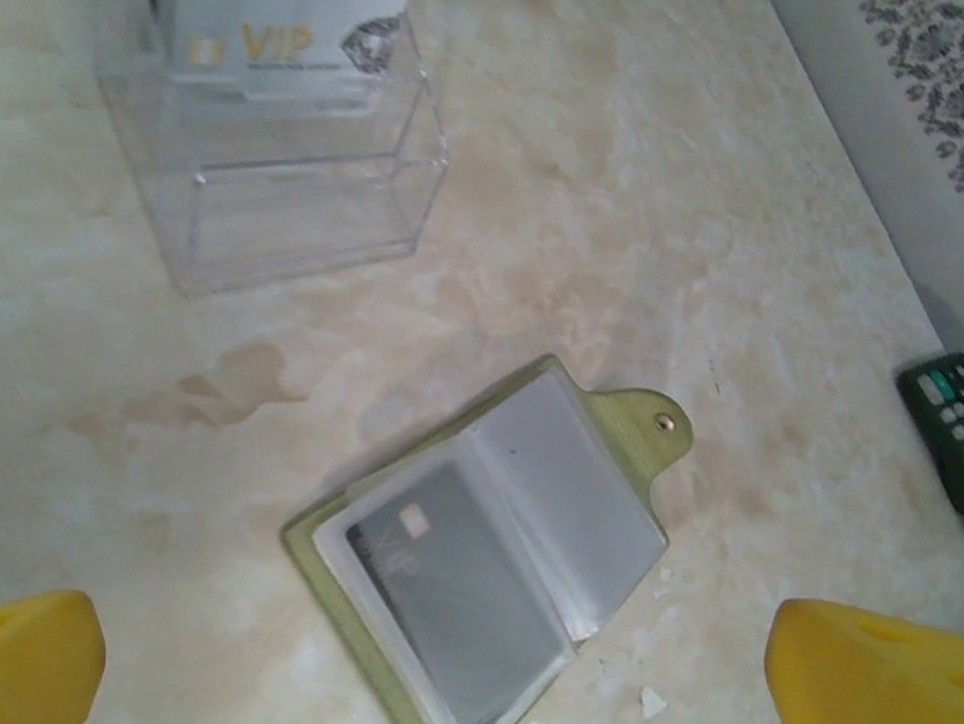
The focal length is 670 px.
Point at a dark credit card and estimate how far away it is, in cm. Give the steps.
Pixel: (448, 593)
Edge pixels: (394, 500), (519, 694)
Span in pixels = √((519 - 394)² + (694 - 500)²) = 231 px
Real span ≈ 8.4 cm
Depth = focal length × real span / span in pixels = 670 × 8.4 / 231 = 24.4 cm
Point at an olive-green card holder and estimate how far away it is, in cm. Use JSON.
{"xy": [619, 428], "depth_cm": 32.3}
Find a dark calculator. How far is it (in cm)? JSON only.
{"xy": [951, 431], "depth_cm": 46.8}
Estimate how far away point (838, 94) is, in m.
0.623
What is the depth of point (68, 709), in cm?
8.7
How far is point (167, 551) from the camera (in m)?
0.208
